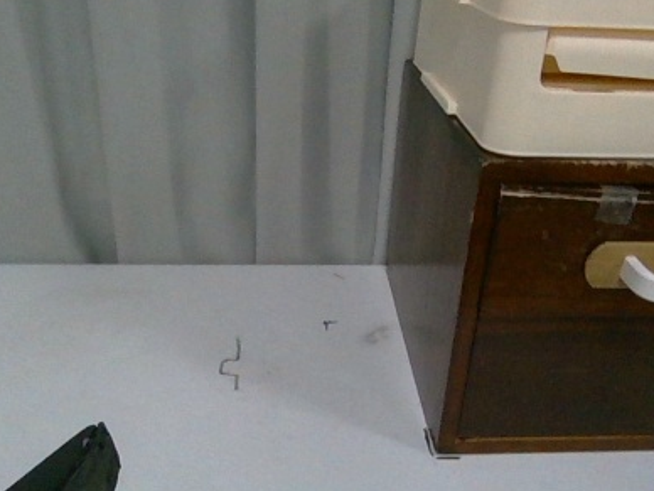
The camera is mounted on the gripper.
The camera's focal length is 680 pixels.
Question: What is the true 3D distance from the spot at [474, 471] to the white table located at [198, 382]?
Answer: 22.2 centimetres

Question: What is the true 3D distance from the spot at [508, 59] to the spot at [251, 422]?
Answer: 29.9 centimetres

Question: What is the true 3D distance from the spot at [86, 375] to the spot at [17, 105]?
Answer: 24.9 centimetres

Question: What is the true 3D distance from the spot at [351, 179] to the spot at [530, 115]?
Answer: 31.5 centimetres

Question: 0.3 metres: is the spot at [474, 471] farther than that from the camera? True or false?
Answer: true

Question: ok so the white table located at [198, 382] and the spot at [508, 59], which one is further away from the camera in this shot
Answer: the white table located at [198, 382]

